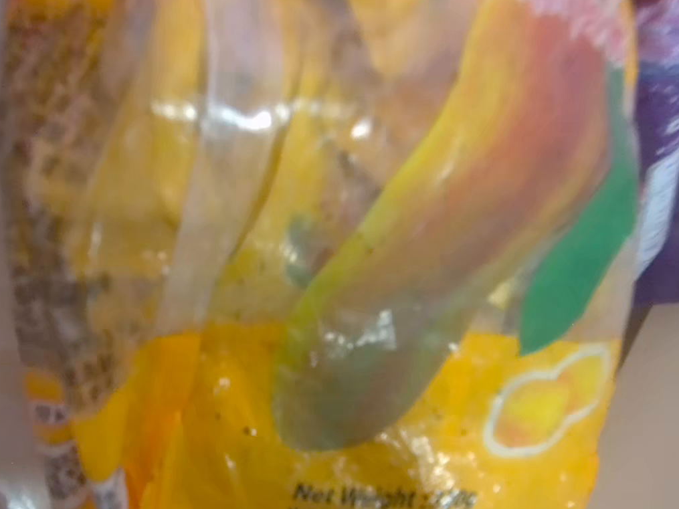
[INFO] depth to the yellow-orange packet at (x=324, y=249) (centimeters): 6.6
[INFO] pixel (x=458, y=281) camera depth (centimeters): 8.3
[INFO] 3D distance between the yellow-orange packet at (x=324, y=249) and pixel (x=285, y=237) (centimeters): 0.7
